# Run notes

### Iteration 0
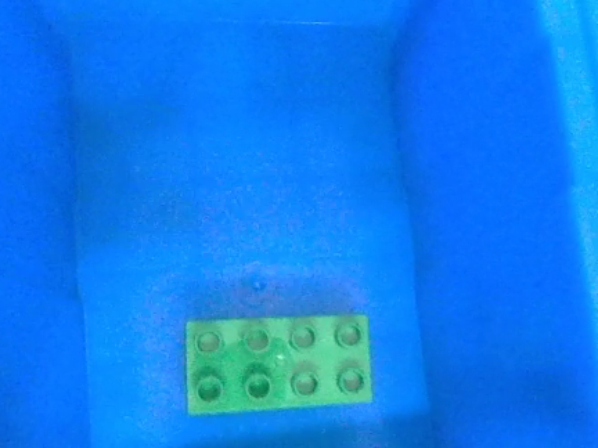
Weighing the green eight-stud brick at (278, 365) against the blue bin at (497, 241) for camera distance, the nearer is the blue bin.

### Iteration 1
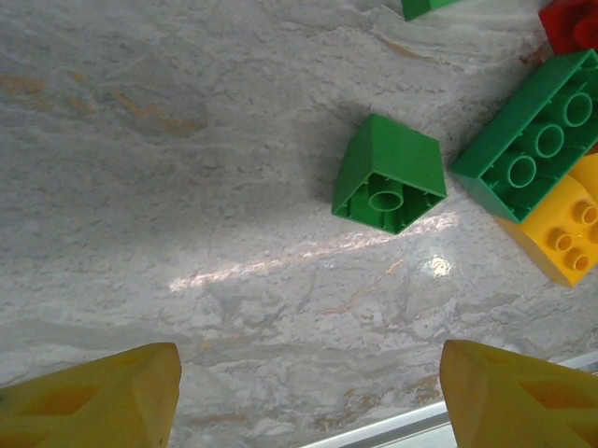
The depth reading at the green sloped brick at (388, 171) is 124mm.
